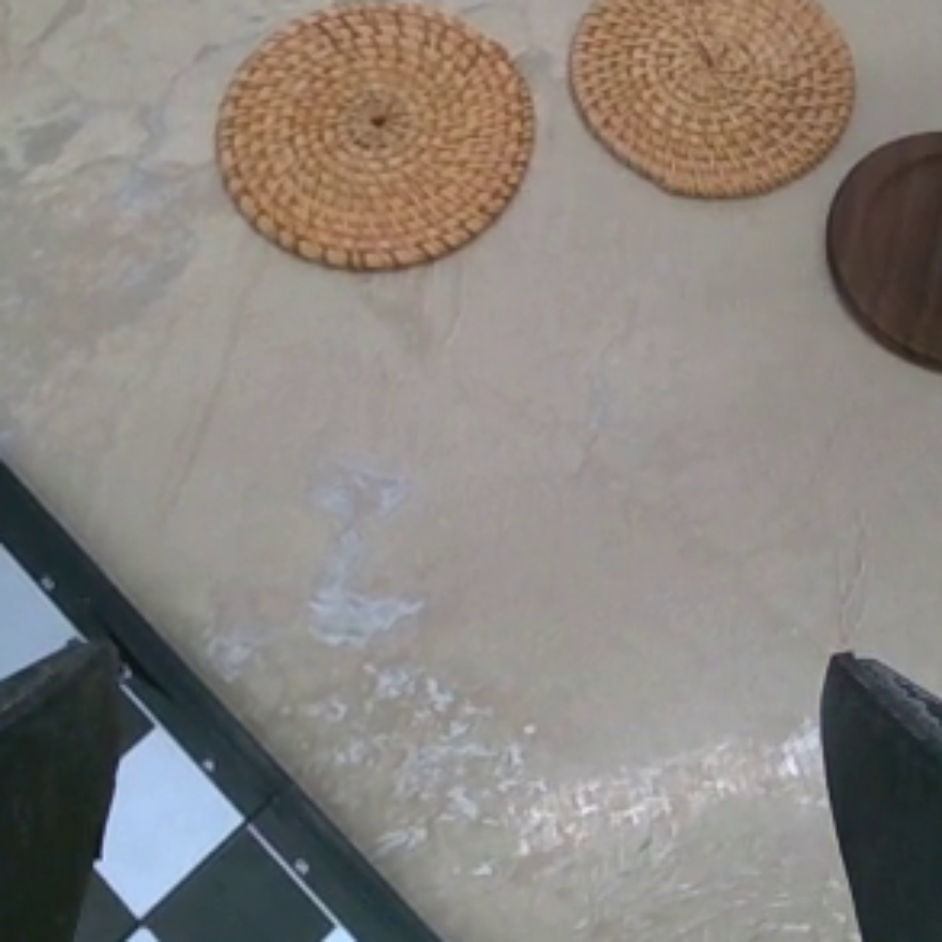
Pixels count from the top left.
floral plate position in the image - can't see any floral plate
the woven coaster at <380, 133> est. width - 10.7 centimetres
